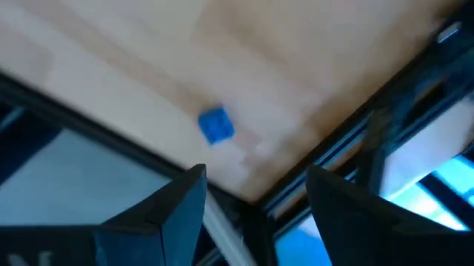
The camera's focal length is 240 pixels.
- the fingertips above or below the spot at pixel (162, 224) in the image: above
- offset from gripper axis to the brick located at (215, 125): 3 cm left and 4 cm down
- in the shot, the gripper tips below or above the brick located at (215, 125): below
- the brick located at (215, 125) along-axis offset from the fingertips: 17 cm
